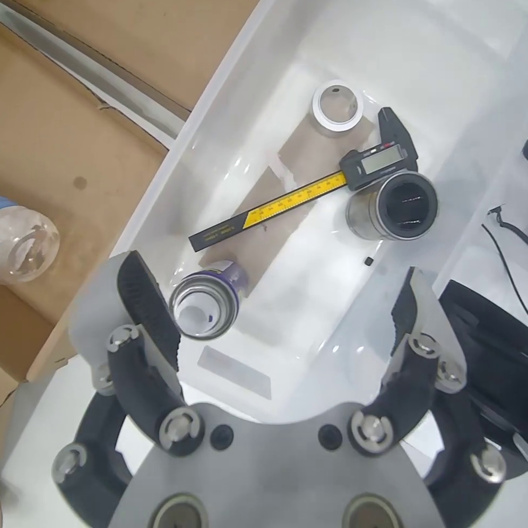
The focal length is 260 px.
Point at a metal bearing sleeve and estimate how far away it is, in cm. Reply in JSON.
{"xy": [393, 207], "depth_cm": 19.9}
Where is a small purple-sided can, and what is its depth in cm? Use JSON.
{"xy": [208, 304], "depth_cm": 15.2}
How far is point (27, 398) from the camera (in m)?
0.256
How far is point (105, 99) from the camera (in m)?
0.243
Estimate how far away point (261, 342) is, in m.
0.263
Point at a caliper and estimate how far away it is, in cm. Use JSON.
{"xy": [290, 201], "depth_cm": 25.0}
